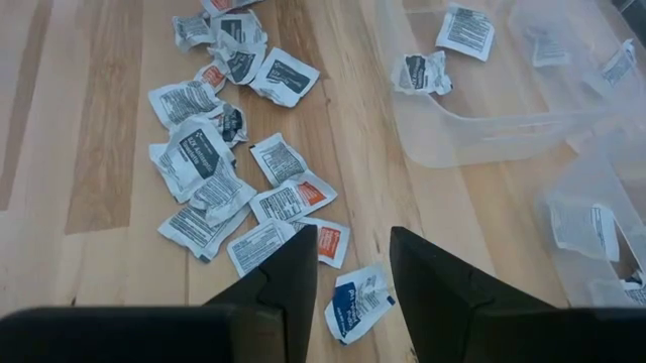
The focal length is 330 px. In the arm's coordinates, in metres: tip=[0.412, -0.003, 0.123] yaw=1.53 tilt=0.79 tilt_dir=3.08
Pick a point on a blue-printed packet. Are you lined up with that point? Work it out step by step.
Blue-printed packet: at (358, 301)
Going straight down, the gripper lands at: (333, 287)
Error right in the picture ≈ 0.016 m
Error up in the picture ≈ -0.009 m
Picture right, in the arm's axes = (cos(yaw), sin(yaw)) = (cos(1.53), sin(1.53)) = (0.041, 0.999)
Picture up, in the arm's axes = (-sin(yaw), cos(yaw)) = (-0.999, 0.041)
Move = error right × picture right + error up × picture up = 0.016 × (0.041, 0.999) + (-0.009) × (-0.999, 0.041) = (0.010, 0.016) m
Goal = tip + move = (0.412, -0.003) + (0.010, 0.016) = (0.422, 0.013) m
Distance to move = √(0.010² + 0.016²) = 0.019 m
Lined up (within 0.02 m)? 0.019 < 0.02, so yes
